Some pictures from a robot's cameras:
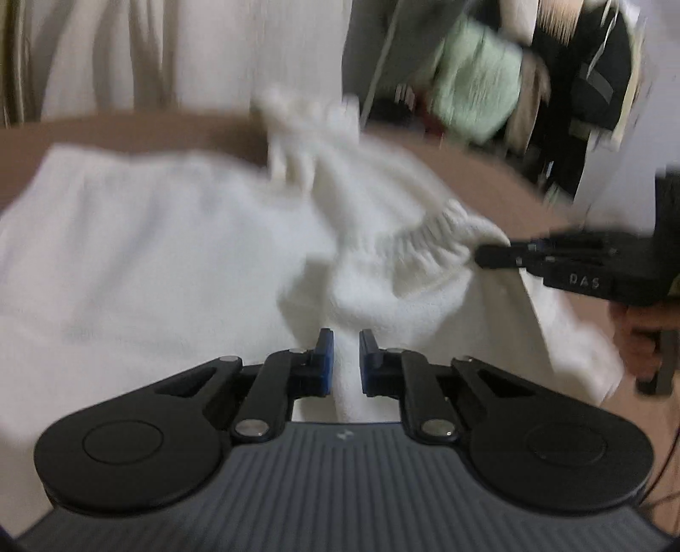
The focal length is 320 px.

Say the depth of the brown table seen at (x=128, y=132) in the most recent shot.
43.0 cm

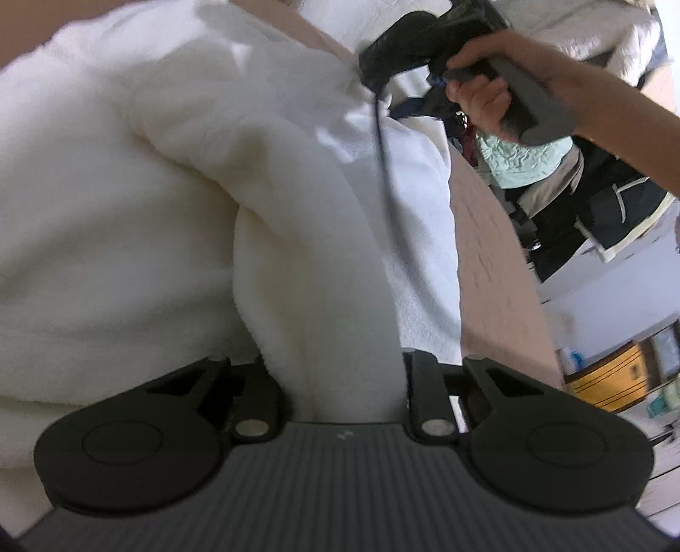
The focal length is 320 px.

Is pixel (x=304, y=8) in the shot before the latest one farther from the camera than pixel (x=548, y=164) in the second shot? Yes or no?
no

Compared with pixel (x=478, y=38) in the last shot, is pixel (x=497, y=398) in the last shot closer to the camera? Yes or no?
yes

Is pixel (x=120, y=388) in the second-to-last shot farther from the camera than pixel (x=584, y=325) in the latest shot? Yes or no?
no

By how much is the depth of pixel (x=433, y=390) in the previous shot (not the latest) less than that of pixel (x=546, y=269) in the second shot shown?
152.8 cm

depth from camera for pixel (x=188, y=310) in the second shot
13.2 cm

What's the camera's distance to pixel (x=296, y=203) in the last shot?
10.3 cm

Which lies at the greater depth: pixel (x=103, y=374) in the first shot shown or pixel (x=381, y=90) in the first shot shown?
pixel (x=381, y=90) in the first shot shown

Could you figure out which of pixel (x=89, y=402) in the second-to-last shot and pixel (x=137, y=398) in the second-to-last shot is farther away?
pixel (x=89, y=402) in the second-to-last shot

